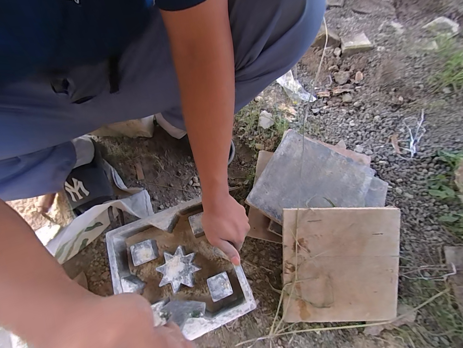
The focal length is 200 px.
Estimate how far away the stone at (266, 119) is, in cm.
62.4
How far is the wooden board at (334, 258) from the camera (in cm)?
42.2
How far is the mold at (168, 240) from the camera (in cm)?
39.0
